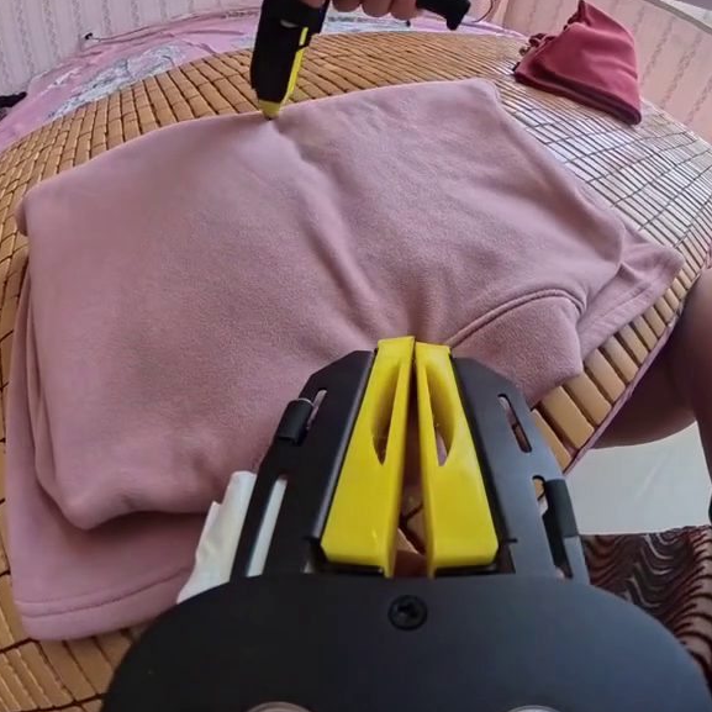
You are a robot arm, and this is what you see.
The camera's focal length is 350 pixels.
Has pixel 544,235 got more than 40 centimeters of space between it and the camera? no
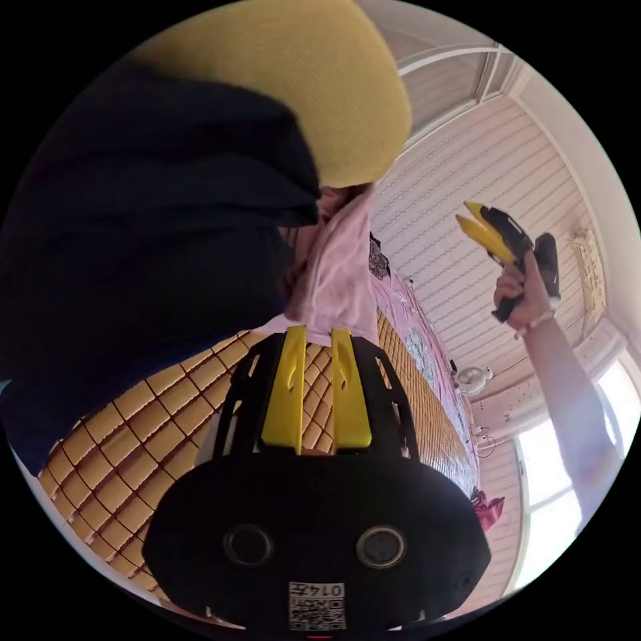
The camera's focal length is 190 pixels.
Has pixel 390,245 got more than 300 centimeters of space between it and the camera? no
